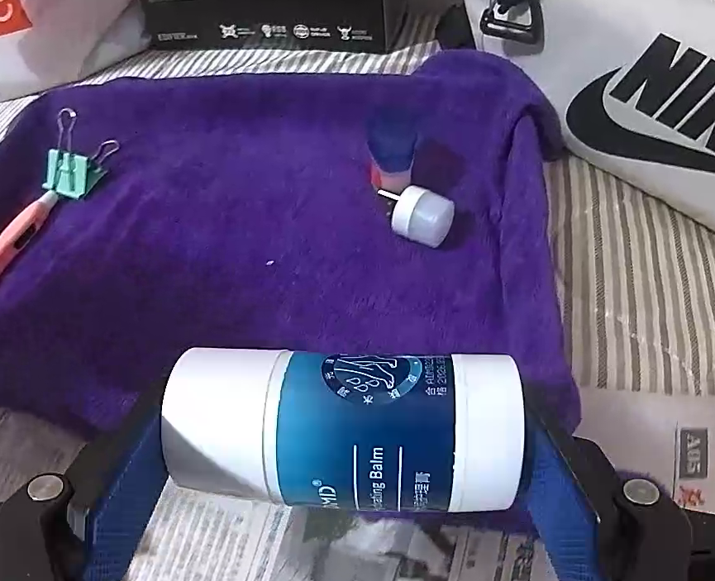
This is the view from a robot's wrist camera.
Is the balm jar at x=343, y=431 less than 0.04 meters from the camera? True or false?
false
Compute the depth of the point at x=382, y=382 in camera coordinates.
0.101 meters
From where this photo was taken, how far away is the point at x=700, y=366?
0.188 meters
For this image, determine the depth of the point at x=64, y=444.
0.189 meters
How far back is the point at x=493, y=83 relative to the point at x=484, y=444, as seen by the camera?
0.153 meters
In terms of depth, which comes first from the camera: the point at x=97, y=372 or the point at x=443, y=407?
the point at x=443, y=407
